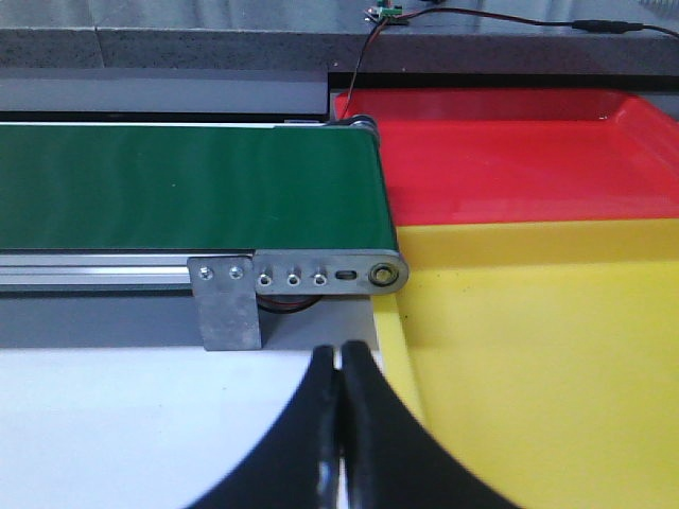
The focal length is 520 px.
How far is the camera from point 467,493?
0.203 feet

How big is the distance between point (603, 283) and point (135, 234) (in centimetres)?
29.9

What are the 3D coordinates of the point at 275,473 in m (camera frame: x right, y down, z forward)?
(-0.008, 0.030, 0.068)

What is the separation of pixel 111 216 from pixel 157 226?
0.092ft

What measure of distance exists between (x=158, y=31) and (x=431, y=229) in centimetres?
32.5

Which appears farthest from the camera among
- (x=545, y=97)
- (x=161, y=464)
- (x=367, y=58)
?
(x=545, y=97)

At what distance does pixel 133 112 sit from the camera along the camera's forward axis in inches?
22.03

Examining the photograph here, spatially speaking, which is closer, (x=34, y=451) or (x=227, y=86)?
(x=34, y=451)

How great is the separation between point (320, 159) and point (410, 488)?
30.1 cm

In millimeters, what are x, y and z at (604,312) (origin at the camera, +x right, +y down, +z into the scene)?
(169, 44, 333)

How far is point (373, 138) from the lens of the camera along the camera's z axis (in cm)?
38.1

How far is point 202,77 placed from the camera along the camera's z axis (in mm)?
534

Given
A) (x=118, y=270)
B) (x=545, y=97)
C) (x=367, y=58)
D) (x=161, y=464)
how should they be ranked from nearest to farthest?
(x=161, y=464), (x=118, y=270), (x=367, y=58), (x=545, y=97)

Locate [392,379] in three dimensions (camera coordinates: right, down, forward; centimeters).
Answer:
(2.7, 6.7, 25.7)

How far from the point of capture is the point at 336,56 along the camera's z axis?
51.0 centimetres

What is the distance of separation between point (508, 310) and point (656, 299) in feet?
0.329

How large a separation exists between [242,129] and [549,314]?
244 millimetres

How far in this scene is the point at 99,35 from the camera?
489 millimetres

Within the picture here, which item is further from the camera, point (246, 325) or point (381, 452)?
point (246, 325)

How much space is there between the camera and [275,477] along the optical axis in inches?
2.61

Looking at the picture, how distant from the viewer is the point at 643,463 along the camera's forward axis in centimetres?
25.1

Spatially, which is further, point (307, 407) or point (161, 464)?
point (161, 464)

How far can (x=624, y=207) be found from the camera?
17.10 inches
